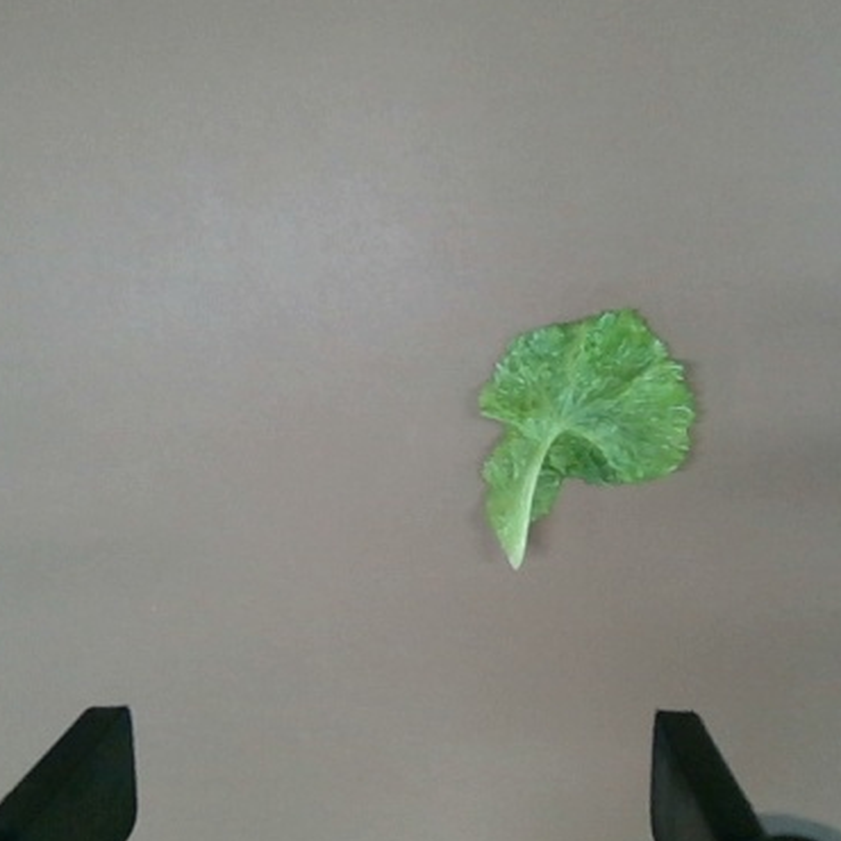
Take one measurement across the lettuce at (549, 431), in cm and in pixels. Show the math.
Physical size ≈ 14.3 cm
Endpoints: (482, 473), (672, 357)
Size in the image = √((672 - 482)² + (473 - 357)²) = 223 px
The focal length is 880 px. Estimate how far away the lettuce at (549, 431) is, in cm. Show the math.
Depth = focal length × physical size / size in the image = 880 × 14.3 / 223 = 56.4 cm
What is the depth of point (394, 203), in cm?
56.5
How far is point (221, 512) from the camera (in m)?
0.62
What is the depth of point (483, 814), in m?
0.63
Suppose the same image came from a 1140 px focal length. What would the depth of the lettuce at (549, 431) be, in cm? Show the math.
Depth = focal length × physical size / size in the image = 1140 × 14.3 / 223 = 73.1 cm
